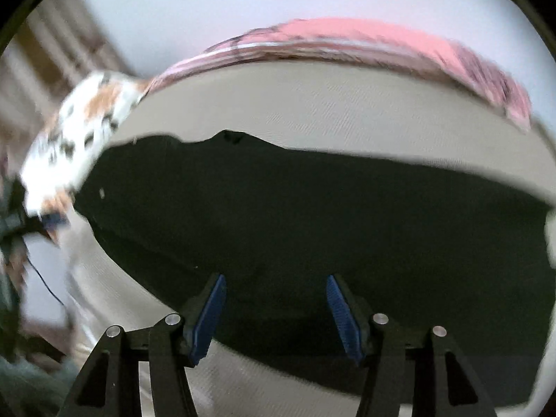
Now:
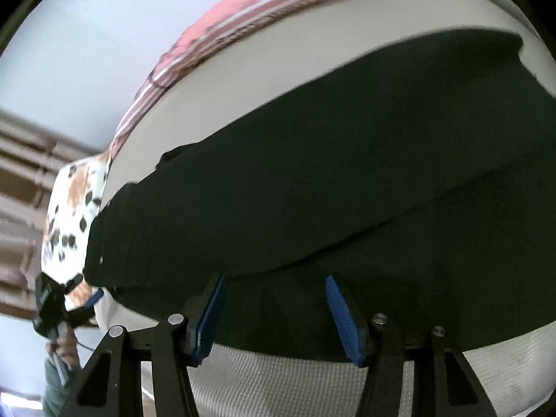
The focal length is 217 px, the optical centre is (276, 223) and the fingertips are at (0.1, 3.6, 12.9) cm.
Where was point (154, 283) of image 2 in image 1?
[154, 248]
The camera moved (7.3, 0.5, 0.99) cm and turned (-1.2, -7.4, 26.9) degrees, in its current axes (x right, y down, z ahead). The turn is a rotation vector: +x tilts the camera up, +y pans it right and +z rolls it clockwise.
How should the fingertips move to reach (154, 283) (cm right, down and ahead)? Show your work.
Same point in image 1: (154, 248)
Lens distortion: too large to triangulate
Depth by eye ≈ 21.2 cm
Right of the camera ≈ -13.9 cm
Down from the camera ≈ 6.8 cm
From the fingertips = (right, down, depth) - fingertips = (-13.9, 6.8, 21.2) - (0.1, 3.6, 12.9) = (-14.0, 3.2, 8.3) cm
Between the fingers? no
